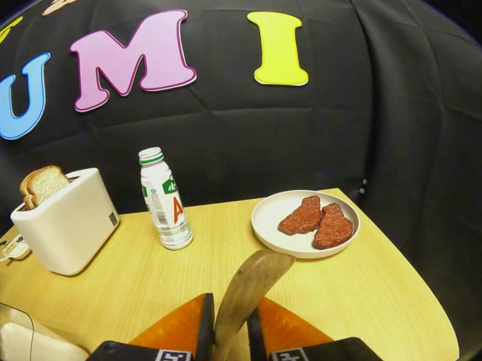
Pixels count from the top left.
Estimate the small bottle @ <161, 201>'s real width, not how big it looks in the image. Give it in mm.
60 mm
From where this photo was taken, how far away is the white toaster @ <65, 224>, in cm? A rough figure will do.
31 cm
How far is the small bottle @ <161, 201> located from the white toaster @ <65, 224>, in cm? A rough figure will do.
20 cm
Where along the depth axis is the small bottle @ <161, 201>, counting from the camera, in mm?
345 mm
